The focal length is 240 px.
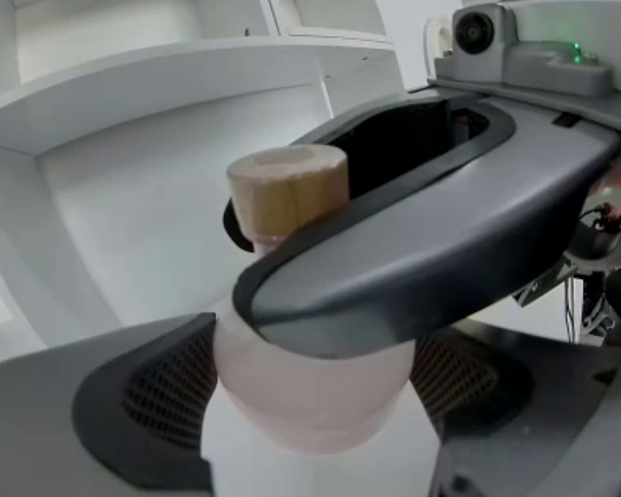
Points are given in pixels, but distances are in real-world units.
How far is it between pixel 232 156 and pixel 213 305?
35.4 cm

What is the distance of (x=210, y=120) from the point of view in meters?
0.445

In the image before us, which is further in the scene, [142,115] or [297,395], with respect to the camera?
[142,115]

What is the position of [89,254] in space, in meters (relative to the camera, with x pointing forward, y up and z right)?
(0.376, -0.033, -0.433)

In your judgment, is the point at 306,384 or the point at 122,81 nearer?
the point at 306,384

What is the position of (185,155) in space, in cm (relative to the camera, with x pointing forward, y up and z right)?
(43.8, 18.7, -26.5)

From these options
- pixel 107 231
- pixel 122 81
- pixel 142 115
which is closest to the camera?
pixel 122 81

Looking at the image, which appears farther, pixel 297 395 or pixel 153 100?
pixel 153 100

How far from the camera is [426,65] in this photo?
2.944 feet

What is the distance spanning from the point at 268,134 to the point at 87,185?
0.413m

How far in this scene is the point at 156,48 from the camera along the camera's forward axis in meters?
0.168

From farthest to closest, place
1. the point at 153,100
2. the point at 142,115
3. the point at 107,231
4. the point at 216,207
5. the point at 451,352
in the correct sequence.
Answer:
1. the point at 216,207
2. the point at 107,231
3. the point at 142,115
4. the point at 153,100
5. the point at 451,352

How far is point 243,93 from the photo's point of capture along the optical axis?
1.529ft

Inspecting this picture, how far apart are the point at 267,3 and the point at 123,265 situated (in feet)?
1.754

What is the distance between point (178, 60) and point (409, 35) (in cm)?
114.1

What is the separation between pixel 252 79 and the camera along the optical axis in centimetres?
37.1

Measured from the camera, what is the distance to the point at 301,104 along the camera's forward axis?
563 millimetres

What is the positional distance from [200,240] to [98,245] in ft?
0.699

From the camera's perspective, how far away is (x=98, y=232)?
0.378 metres

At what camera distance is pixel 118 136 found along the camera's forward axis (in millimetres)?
350

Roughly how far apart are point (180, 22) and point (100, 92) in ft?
1.055

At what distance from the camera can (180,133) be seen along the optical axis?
1.372 ft

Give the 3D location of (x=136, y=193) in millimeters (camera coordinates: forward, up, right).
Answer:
(403, 97, -347)
